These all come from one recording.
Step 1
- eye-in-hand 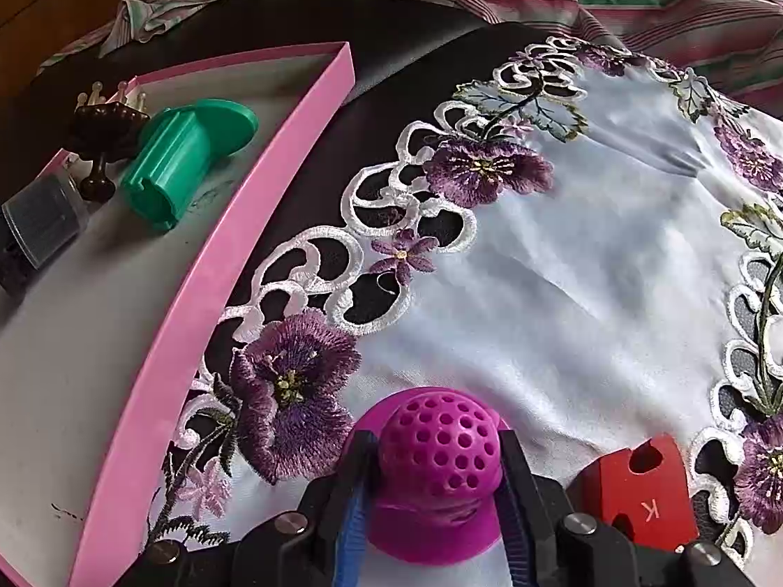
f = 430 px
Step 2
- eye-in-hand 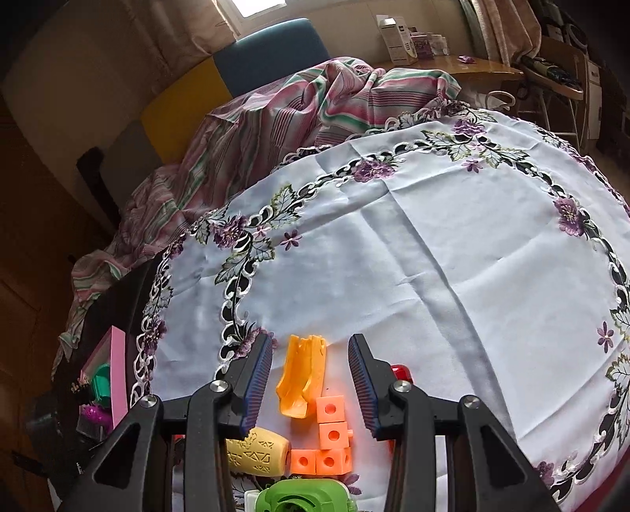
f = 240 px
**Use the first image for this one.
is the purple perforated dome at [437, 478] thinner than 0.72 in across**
No

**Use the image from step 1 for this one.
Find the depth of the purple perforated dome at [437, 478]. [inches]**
Maybe 4 in.

